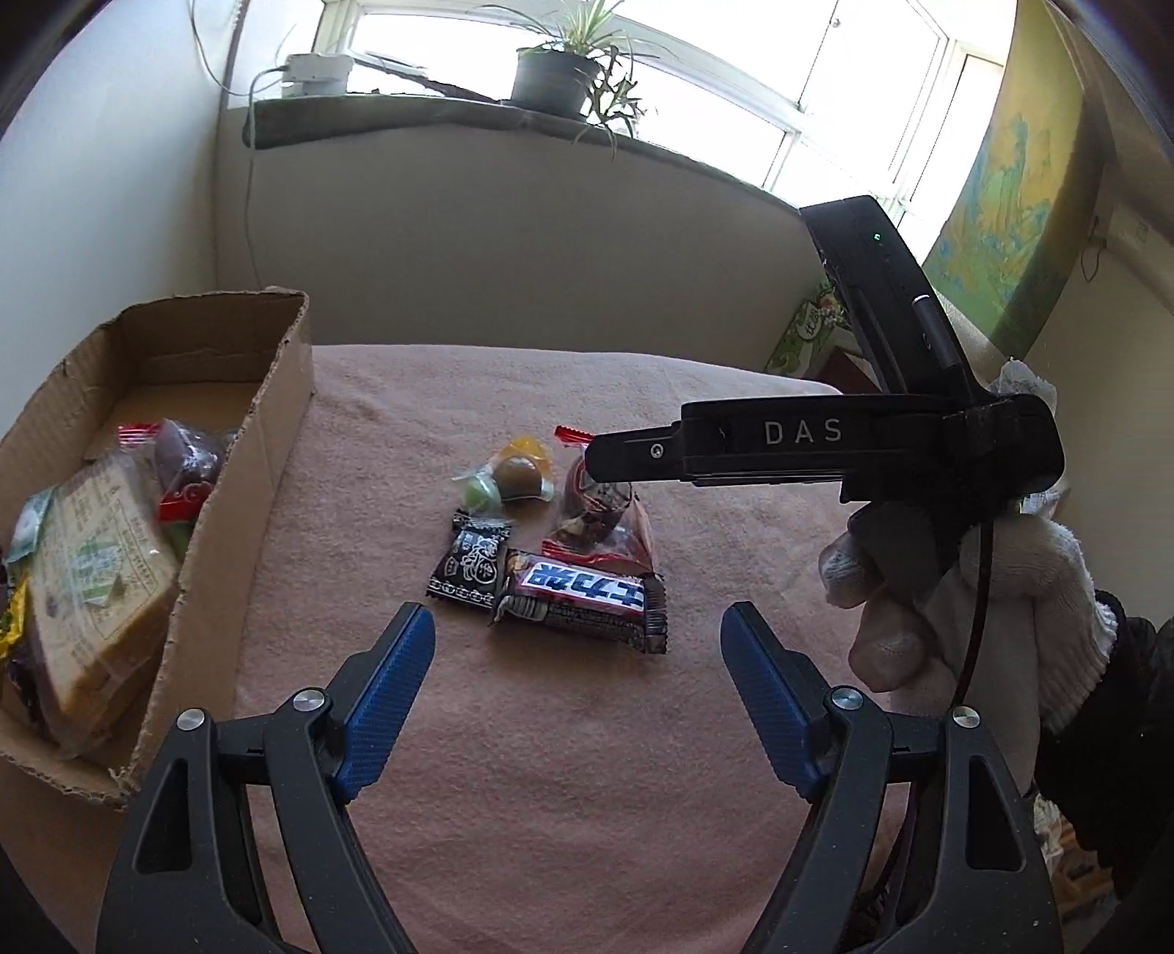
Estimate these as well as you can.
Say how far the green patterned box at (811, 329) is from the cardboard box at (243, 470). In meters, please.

Approx. 1.062 meters

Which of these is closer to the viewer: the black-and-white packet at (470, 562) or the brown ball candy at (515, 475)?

The black-and-white packet

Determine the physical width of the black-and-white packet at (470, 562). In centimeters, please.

Approx. 2.6 centimeters

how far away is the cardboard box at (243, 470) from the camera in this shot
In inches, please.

Approx. 5.3 inches

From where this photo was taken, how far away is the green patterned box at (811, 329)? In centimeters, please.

Approx. 88.9 centimeters

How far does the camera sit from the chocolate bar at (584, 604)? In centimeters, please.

Approx. 17.8 centimeters

